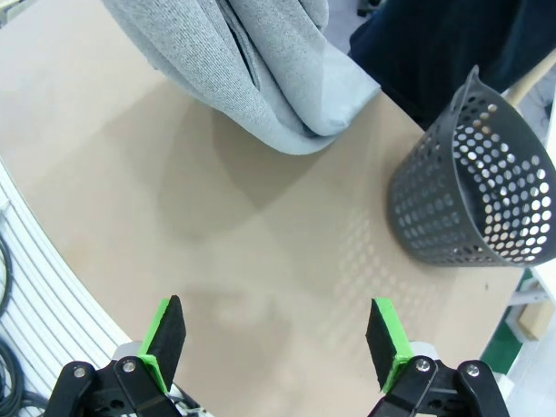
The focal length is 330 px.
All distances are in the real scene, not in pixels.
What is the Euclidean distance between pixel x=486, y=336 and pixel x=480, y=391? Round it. They're about 55 centimeters apart.
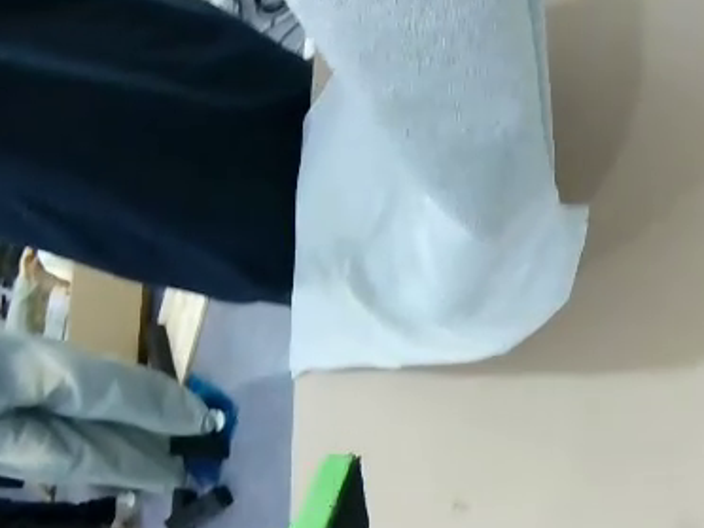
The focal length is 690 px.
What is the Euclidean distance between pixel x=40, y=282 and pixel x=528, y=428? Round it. They're about 274 centimeters apart.
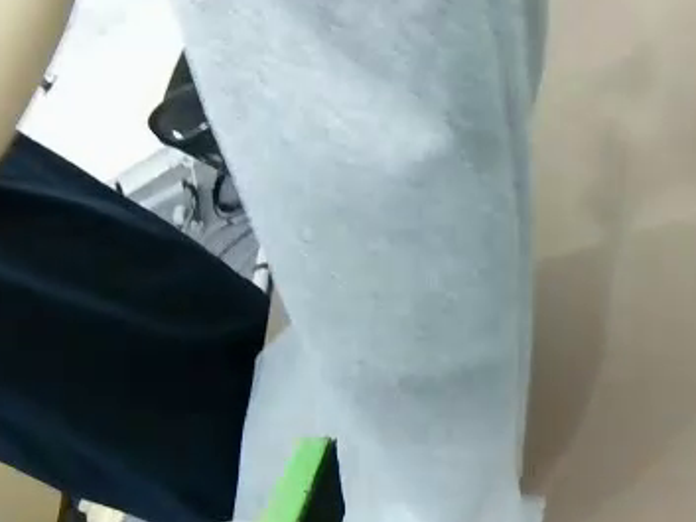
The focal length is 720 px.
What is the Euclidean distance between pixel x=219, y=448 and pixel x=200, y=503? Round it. They're about 6 centimeters apart.
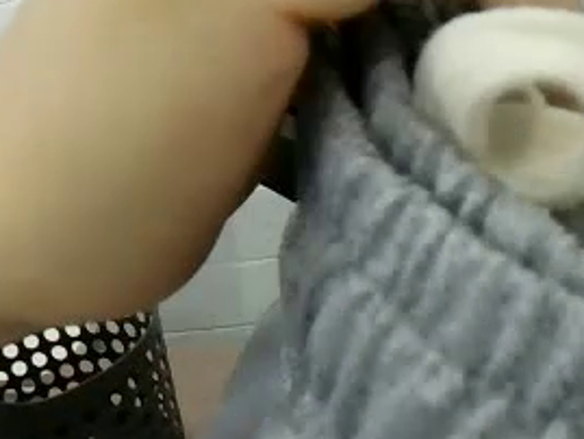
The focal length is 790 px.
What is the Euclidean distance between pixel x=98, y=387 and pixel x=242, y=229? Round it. They're about 142 centimeters apart.
